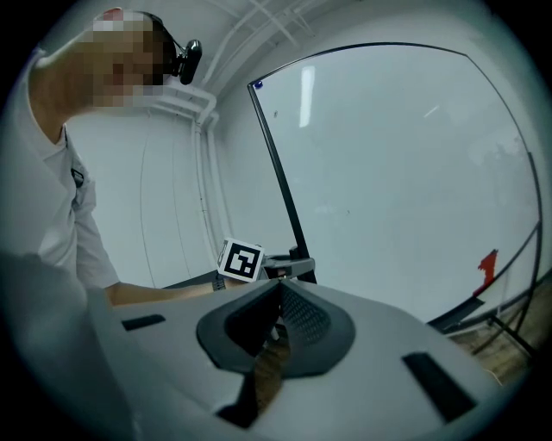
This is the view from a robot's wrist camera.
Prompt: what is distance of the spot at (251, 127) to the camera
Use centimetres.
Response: Approx. 125.5 cm

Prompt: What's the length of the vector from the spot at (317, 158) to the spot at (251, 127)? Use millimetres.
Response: Approx. 1362 mm

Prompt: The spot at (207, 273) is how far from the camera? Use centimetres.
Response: Approx. 102.6 cm

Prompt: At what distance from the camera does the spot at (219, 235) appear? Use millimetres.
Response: Approx. 1226 mm

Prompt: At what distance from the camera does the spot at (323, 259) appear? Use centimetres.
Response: Approx. 28.8 cm

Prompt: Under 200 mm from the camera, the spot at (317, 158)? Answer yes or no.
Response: No

